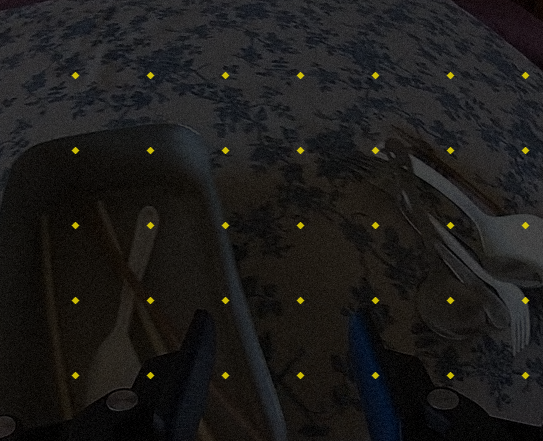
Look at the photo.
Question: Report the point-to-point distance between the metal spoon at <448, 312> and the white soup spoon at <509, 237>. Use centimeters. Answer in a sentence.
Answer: The vector from the metal spoon at <448, 312> to the white soup spoon at <509, 237> has a length of 8.1 centimetres.

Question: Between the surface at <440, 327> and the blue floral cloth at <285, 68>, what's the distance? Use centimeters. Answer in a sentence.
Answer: The estimated distance from the blue floral cloth at <285, 68> to the surface at <440, 327> is 30.3 centimetres.

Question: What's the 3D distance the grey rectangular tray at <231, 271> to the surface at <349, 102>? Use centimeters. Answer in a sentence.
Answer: Taking depth into account, the grey rectangular tray at <231, 271> and the surface at <349, 102> are 25.1 centimetres apart.

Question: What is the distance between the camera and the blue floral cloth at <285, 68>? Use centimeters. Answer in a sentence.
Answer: In this image, the depth of the blue floral cloth at <285, 68> is roughly 41.5 centimetres.

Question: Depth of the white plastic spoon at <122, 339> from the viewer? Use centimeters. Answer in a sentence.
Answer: Looking through the camera, the white plastic spoon at <122, 339> is about 19.5 centimetres away.

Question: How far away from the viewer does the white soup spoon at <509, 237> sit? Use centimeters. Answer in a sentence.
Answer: Looking through the camera, the white soup spoon at <509, 237> is about 26.5 centimetres away.

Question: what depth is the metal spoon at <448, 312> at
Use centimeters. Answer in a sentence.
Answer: From the viewpoint of this photo, the metal spoon at <448, 312> is 23.7 centimetres away.

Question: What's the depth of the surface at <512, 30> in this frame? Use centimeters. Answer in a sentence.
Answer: In this image, the depth of the surface at <512, 30> is roughly 88.7 centimetres.

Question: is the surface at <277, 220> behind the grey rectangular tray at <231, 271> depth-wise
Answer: Yes.

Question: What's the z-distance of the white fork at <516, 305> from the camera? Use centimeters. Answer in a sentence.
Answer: Relative to the camera, the white fork at <516, 305> sits at a depth of 22.9 centimetres.

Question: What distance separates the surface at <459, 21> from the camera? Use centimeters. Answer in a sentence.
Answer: The surface at <459, 21> appears at a camera distance of 61.0 centimetres.

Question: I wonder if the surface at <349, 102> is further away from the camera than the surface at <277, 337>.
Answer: Yes.

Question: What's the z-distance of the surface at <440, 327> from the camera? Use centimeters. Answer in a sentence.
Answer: The surface at <440, 327> has a depth from the camera of 23.0 centimetres.

